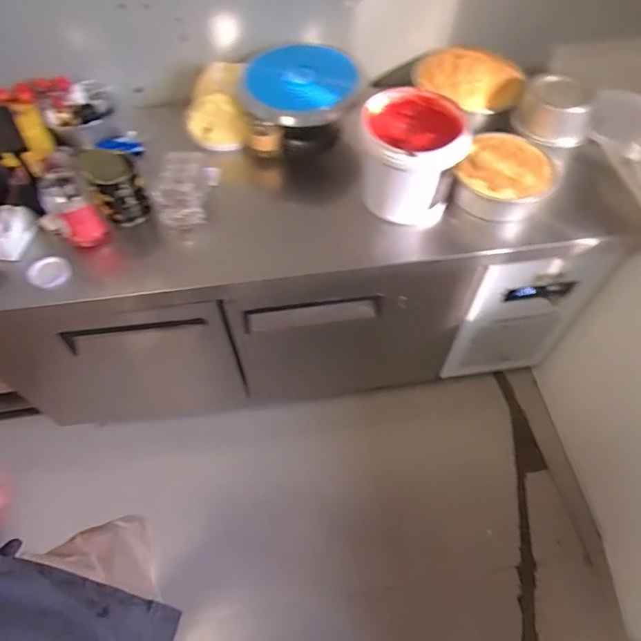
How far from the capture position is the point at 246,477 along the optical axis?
5.432 feet

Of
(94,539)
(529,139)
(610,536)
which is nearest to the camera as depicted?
(94,539)

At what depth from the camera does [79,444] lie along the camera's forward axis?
170.6cm

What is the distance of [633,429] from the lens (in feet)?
4.970

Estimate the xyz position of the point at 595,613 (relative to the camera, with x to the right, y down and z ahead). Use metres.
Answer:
(0.785, 0.836, 1.413)

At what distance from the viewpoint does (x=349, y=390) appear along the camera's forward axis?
1535mm

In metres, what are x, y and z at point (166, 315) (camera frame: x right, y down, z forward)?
(-0.324, -0.011, 1.041)

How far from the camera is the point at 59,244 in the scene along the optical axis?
3.379 feet

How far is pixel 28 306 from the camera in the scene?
3.108ft

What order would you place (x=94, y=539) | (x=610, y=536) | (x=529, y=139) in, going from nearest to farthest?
(x=94, y=539) → (x=529, y=139) → (x=610, y=536)

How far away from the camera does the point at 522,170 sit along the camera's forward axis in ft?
3.428

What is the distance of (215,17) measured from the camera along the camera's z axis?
108.7cm

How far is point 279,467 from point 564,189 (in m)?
1.185

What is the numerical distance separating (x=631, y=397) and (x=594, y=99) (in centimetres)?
91.9

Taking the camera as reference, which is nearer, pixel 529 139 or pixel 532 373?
pixel 529 139

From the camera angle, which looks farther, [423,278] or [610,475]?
[610,475]

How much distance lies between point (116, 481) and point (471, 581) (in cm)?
116.9

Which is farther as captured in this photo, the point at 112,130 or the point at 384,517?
the point at 384,517

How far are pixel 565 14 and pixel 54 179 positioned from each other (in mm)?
1721

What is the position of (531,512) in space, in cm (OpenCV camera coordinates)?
(63.8, 58.2, 150.0)

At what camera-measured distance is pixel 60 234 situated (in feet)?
3.350

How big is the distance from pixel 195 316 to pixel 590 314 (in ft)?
3.850

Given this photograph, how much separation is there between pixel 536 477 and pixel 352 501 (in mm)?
576
